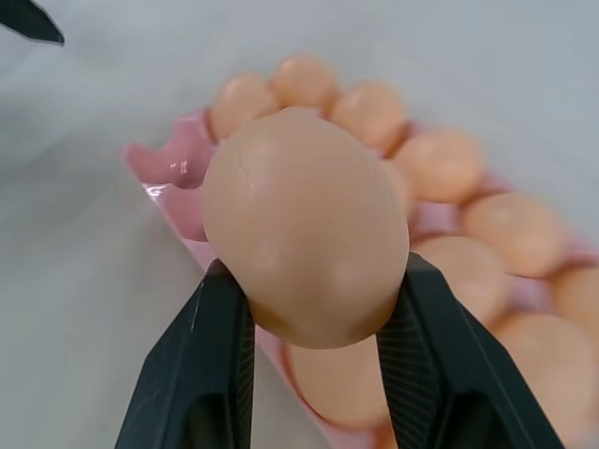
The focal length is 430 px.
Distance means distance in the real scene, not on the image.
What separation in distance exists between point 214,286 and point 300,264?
0.01 m

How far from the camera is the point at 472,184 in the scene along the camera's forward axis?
0.639ft

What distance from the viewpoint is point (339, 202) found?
0.07 metres

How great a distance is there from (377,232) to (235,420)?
0.123 ft

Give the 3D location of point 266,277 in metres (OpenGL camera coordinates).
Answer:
(-0.005, -0.009, -0.070)

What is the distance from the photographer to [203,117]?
8.88 inches

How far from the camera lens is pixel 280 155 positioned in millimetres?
76

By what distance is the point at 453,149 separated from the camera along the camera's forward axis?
0.644 feet

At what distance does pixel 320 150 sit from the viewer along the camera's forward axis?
0.255ft

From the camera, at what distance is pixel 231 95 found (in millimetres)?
222

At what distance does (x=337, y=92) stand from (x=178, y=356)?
0.663 feet

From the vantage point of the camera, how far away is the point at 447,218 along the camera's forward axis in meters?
0.19

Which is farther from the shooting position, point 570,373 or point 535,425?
point 570,373

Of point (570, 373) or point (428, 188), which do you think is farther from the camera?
point (428, 188)

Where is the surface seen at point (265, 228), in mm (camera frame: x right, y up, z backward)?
(-6, -1, -71)

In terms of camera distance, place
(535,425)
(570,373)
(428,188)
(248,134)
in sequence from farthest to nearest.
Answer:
(428,188) → (570,373) → (248,134) → (535,425)

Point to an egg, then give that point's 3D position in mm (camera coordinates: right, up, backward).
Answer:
[305,228], at (1, -1, -70)
